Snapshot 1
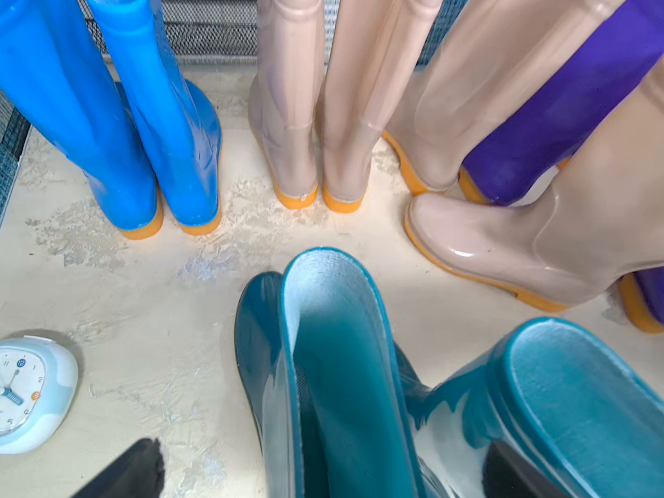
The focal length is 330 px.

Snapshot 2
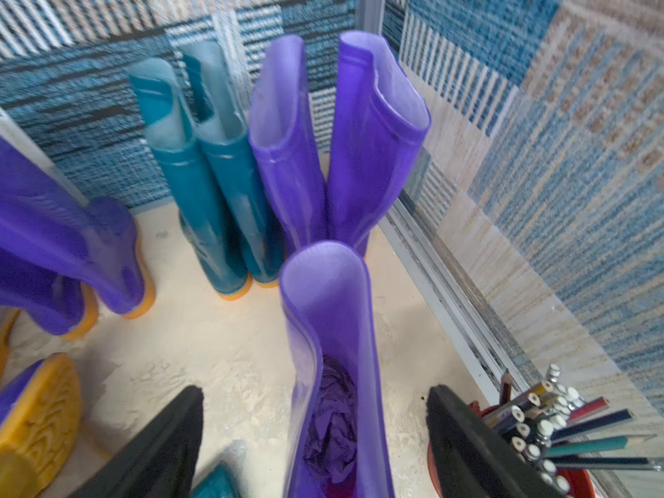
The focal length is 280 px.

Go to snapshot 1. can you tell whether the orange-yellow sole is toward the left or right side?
right
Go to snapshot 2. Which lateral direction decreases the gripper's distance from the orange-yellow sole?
left
